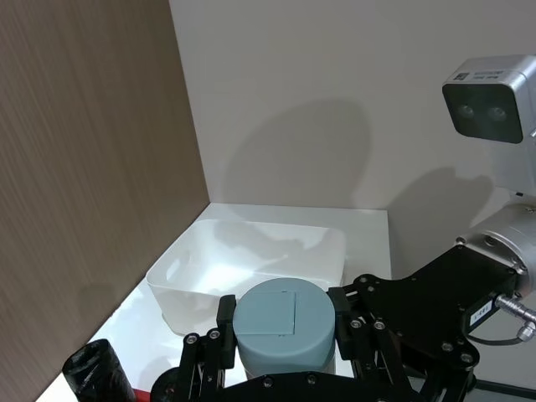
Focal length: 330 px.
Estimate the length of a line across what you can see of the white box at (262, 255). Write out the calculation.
Actual span ≈ 32.3 cm
Edges: (154, 295), (335, 229)
Apparent span = √((335 - 154)² + (295 - 229)²) = 193 px
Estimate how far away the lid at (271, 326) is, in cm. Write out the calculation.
Actual span ≈ 5.0 cm
Edges: (234, 329), (334, 321)
Apparent span = √((334 - 234)² + (329 - 321)²) = 100 px
Distance from the camera = focal length × actual span / apparent span = 330 × 5.0 / 100 = 16.5 cm
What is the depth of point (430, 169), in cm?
76.6
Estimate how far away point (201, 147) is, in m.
0.89
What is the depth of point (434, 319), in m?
0.19
